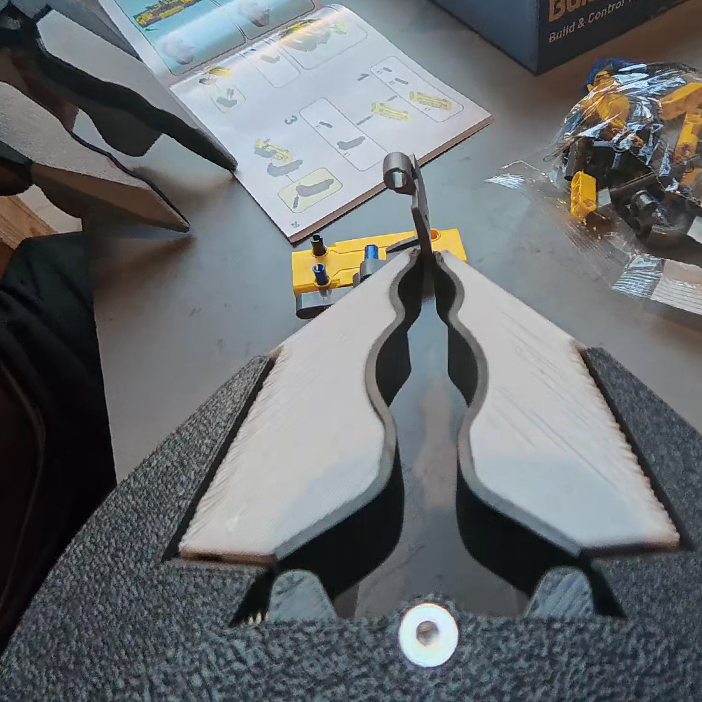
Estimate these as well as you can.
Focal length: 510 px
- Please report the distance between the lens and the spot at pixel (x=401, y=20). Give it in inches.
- 12.8 in
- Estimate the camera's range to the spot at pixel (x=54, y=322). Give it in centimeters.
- 42.3 cm
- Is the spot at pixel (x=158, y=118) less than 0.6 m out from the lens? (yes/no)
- yes
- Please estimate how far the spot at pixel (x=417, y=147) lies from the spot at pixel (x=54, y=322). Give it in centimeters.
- 31.0 cm
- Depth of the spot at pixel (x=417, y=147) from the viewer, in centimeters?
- 25.8 cm
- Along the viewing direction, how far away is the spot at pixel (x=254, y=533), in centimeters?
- 7.0 cm
